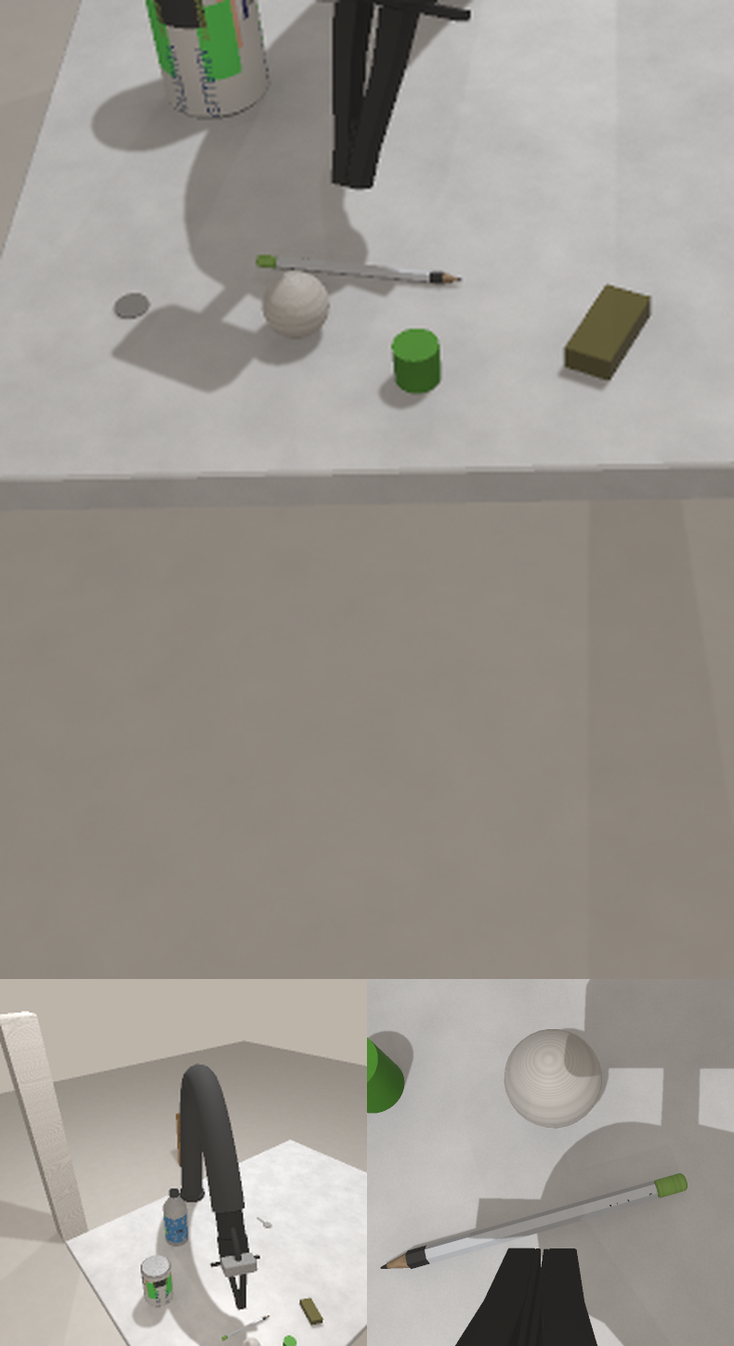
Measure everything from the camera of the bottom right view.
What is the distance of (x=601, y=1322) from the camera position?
17.7cm

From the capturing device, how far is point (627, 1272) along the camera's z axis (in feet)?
0.59

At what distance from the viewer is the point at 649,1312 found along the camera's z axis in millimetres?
176

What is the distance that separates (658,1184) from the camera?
0.585 feet

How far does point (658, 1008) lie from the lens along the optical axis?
0.20m

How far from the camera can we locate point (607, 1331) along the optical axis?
17.7cm
